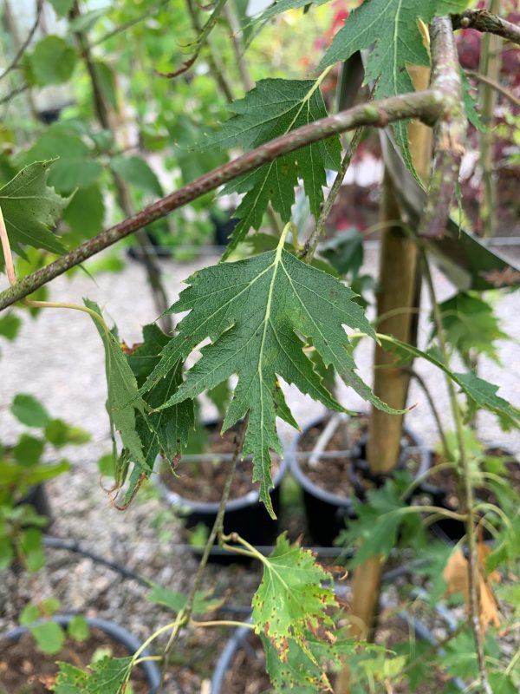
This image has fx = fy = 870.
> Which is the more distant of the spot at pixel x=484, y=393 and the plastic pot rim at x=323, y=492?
The plastic pot rim at x=323, y=492.
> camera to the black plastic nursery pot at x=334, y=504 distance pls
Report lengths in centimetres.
171.7cm.
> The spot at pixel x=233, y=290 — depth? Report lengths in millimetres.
878mm.
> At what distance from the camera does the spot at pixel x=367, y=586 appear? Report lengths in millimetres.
1298mm.
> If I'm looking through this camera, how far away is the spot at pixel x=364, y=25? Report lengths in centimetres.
86.7cm.
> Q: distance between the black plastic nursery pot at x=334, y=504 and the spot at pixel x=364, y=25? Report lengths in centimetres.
106.0cm.
